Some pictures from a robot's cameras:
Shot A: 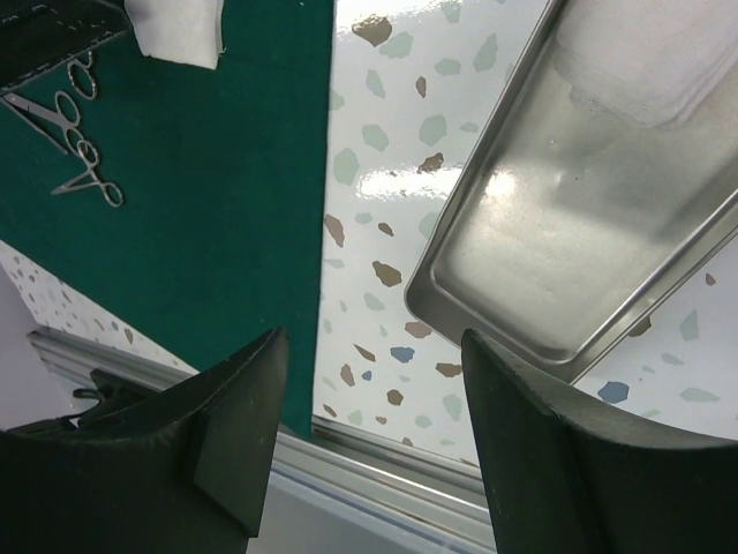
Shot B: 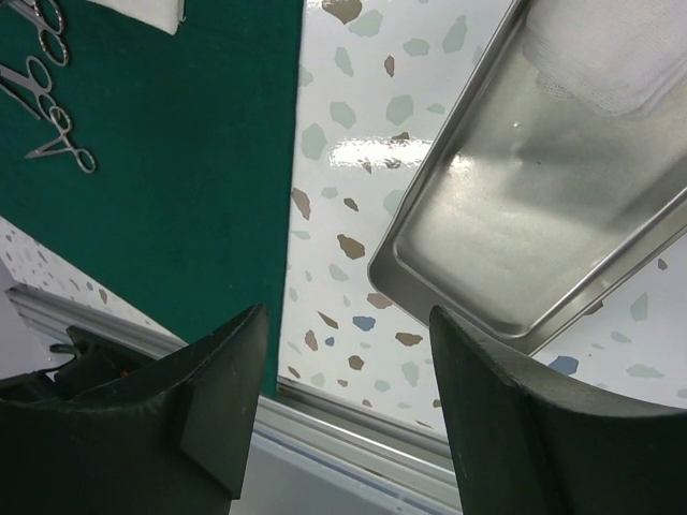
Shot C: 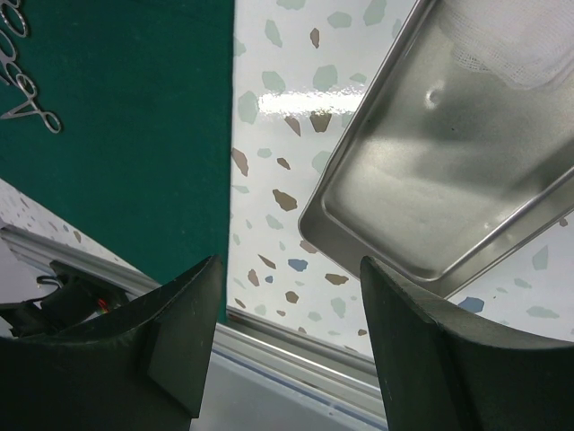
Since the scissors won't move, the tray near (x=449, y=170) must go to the left in the image to meet it.
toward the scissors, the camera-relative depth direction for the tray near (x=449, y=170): farther
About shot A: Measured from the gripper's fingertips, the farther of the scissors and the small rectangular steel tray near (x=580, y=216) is the scissors.
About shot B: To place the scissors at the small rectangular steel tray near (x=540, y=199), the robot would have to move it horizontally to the right in the image.
